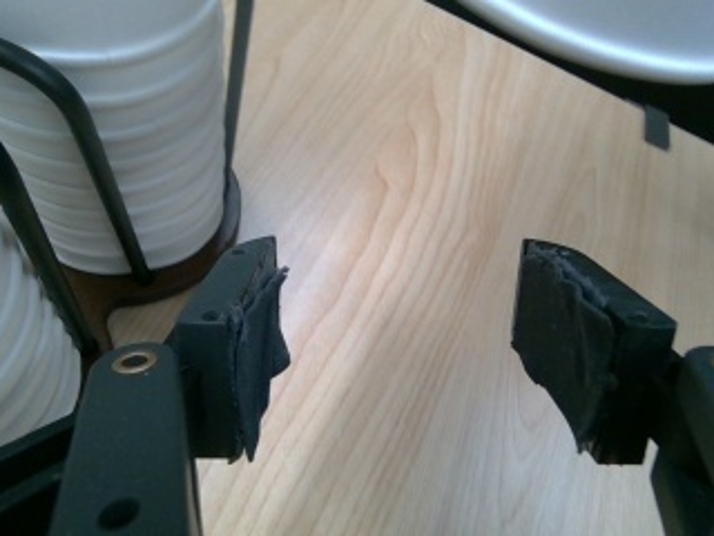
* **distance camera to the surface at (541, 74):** 39 centimetres.
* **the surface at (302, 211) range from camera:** 27 centimetres.
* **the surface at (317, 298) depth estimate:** 24 centimetres.
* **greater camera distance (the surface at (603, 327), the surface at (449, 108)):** The surface at (449, 108).
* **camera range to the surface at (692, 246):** 33 centimetres.
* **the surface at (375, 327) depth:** 24 centimetres.
